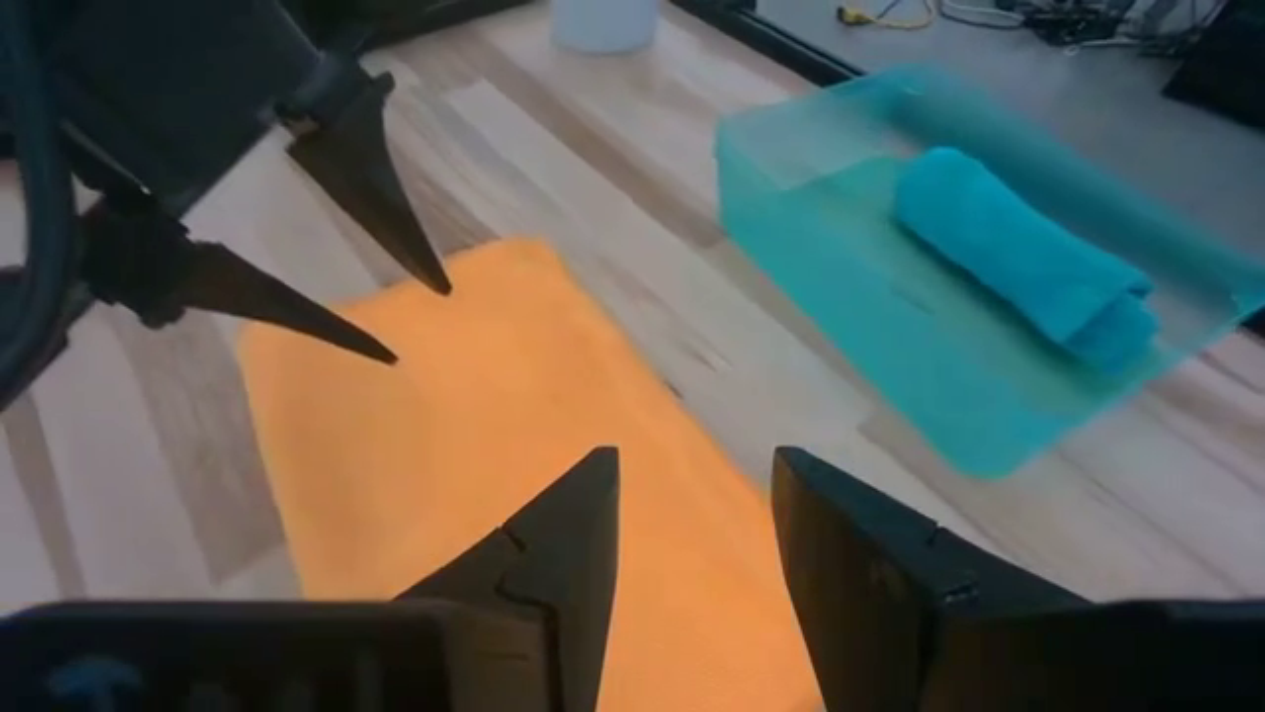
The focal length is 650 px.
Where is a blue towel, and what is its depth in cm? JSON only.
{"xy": [1074, 287], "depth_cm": 34.6}
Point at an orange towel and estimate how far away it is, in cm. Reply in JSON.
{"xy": [416, 447], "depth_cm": 31.9}
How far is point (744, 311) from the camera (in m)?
0.383
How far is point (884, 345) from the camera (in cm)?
33.1
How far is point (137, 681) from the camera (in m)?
0.036
